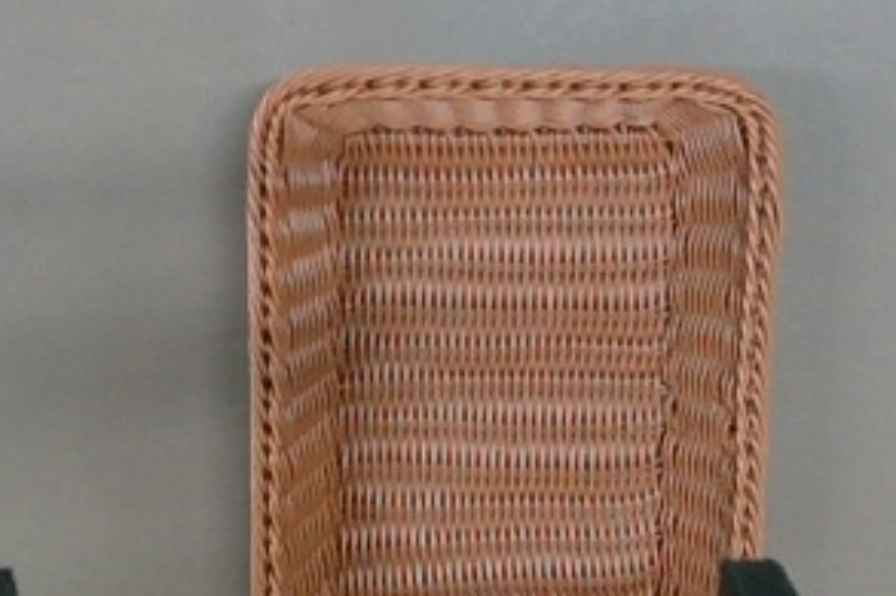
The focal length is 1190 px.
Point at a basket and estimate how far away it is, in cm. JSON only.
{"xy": [515, 264], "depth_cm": 60.4}
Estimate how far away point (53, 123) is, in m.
0.599
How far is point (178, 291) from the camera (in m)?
0.609
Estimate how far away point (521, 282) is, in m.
0.605
